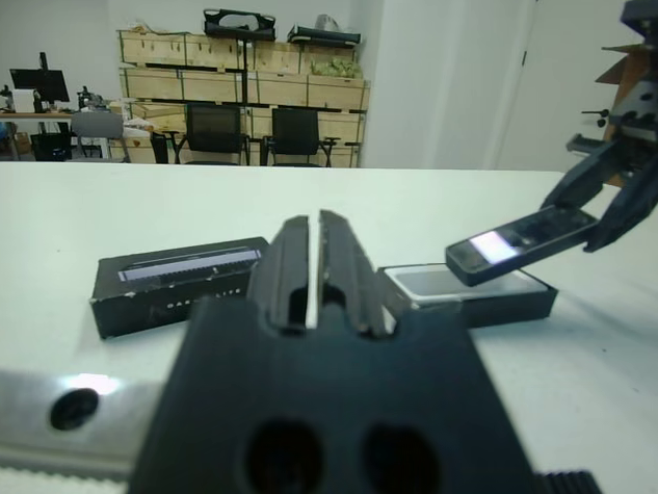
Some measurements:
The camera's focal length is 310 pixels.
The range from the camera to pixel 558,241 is 0.2 m.
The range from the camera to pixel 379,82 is 1.7 m.
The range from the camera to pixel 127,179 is 0.5 m.
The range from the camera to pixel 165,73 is 1.7 m.
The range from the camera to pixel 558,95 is 1.5 m.
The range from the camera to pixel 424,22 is 1.6 m.
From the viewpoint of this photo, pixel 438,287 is 0.2 m away.
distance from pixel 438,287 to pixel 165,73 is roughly 2.0 m
